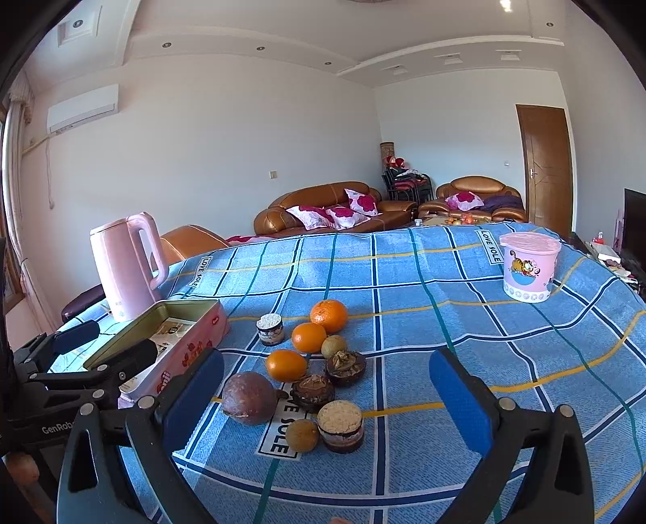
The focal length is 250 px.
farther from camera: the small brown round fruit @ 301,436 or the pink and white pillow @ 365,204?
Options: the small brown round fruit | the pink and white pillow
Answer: the pink and white pillow
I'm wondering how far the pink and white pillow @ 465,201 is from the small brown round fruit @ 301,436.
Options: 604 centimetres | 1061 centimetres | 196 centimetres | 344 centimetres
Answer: 344 centimetres
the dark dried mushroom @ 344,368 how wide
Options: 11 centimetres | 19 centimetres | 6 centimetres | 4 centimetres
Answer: 4 centimetres
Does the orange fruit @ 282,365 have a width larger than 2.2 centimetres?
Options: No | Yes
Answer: Yes
